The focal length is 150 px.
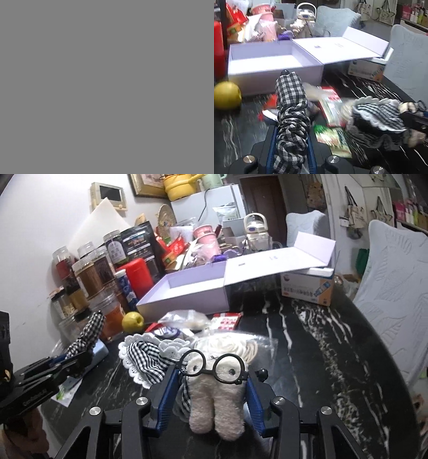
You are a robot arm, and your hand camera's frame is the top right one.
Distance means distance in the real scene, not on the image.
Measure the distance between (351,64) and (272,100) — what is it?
295 mm

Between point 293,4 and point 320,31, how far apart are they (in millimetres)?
390

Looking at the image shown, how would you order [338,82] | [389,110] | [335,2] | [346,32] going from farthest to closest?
1. [335,2]
2. [346,32]
3. [338,82]
4. [389,110]

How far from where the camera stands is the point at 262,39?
49.0 cm

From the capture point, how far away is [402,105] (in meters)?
0.184

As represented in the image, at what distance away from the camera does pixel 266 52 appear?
0.489 meters

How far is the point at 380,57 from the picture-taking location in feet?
1.510

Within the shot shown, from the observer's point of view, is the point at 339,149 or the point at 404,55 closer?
the point at 339,149

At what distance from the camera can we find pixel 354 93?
15.36 inches

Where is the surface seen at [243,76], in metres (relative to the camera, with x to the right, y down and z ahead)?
(-0.157, -0.023, 0.278)

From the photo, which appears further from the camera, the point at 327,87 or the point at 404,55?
the point at 404,55

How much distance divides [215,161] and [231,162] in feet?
0.088

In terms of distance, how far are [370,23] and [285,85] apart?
2.603m

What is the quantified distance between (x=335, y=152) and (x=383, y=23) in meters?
2.531

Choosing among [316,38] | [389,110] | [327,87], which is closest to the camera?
[389,110]

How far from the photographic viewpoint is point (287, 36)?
0.524 metres

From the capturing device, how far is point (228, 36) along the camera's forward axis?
0.423m

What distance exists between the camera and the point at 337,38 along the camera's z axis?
1.906 ft

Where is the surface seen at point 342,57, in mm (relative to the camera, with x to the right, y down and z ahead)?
(61, -80, 407)

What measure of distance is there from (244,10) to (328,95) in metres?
0.549

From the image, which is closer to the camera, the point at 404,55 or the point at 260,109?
the point at 260,109

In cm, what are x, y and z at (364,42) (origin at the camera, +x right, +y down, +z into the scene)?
(16.6, -16.1, 52.6)

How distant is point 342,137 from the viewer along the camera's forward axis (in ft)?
0.803
